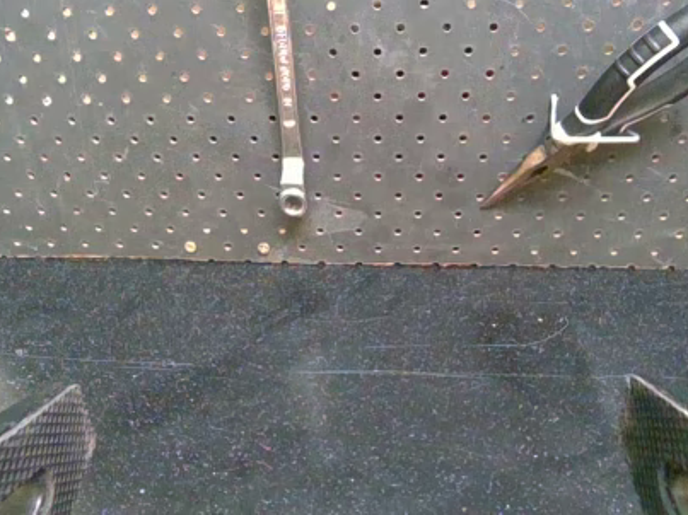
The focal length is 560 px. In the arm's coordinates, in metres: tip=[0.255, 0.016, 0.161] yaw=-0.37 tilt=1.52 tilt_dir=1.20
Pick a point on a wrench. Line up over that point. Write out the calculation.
Wrench: at (282, 55)
Going straight down, the gripper lands: below the picture
Gap right in the picture ≈ -0.050 m
Gap up in the picture ≈ 0.253 m
Picture right, in the arm's axes = (cos(yaw), sin(yaw)) = (cos(-0.37), sin(-0.37)) = (0.932, -0.362)
Picture up, in the arm's axes = (-sin(yaw), cos(yaw)) = (0.362, 0.932)
Move = gap right × picture right + gap up × picture up = -0.050 × (0.932, -0.362) + 0.253 × (0.362, 0.932) = (0.045, 0.254) m
New position = tip + move = (0.255, 0.016) + (0.045, 0.254) = (0.300, 0.270) m
Length of the move = √(0.045² + 0.254²) = 0.258 m
Lined up already (within 0.02 m)? 0.258 ≥ 0.02, so no
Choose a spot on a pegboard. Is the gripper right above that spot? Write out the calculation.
Pegboard: at (64, 104)
Going straight down, the gripper lands: below the picture
Gap right in the picture ≈ -0.194 m
Gap up in the picture ≈ 0.260 m
Picture right, in the arm's axes = (cos(yaw), sin(yaw)) = (cos(-0.37), sin(-0.37)) = (0.932, -0.362)
Picture up, in the arm's axes = (-sin(yaw), cos(yaw)) = (0.362, 0.932)
Move = gap right × picture right + gap up × picture up = -0.194 × (0.932, -0.362) + 0.260 × (0.362, 0.932) = (-0.087, 0.313) m
New position = tip + move = (0.255, 0.016) + (-0.087, 0.313) = (0.168, 0.329) m
Length of the move = √((-0.087)² + 0.313²) = 0.325 m
Lined up (within 0.02 m)? 0.325 ≥ 0.02, so no
